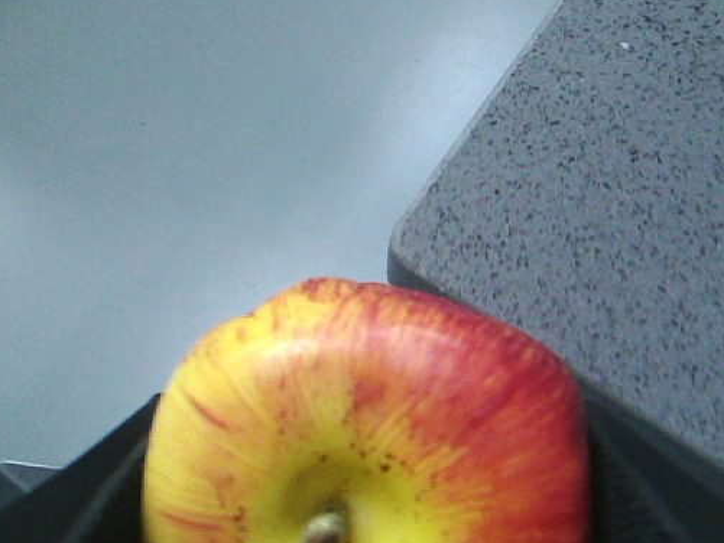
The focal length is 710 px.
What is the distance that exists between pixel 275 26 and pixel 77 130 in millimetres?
396

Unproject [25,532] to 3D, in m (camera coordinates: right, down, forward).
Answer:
(-0.037, 0.028, 0.079)

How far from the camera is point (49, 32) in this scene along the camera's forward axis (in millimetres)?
1317

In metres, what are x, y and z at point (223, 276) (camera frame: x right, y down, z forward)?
(-0.224, 0.008, 1.152)

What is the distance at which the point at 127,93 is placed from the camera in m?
1.28

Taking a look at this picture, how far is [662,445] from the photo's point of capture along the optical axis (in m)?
0.24

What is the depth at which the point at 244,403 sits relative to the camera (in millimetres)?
92

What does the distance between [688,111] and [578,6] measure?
0.07m

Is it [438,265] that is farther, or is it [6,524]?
[438,265]

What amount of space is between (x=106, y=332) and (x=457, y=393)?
1.11 meters

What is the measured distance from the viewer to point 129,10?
4.378 ft

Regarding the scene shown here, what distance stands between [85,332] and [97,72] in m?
0.49

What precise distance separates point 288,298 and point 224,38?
1314 millimetres

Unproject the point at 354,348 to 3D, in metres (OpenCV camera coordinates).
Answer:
(-0.001, 0.010, 0.093)

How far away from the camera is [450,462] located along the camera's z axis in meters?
0.09

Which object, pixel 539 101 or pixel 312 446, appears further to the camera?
pixel 539 101

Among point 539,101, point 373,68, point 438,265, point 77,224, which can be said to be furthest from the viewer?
point 373,68

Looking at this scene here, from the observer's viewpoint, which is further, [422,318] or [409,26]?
[409,26]

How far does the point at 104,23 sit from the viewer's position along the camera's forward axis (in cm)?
132.4

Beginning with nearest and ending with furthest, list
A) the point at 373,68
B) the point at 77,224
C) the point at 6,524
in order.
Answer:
the point at 6,524
the point at 77,224
the point at 373,68

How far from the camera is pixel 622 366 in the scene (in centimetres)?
25.3

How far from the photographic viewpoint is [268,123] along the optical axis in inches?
49.05

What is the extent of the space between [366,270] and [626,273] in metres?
0.90
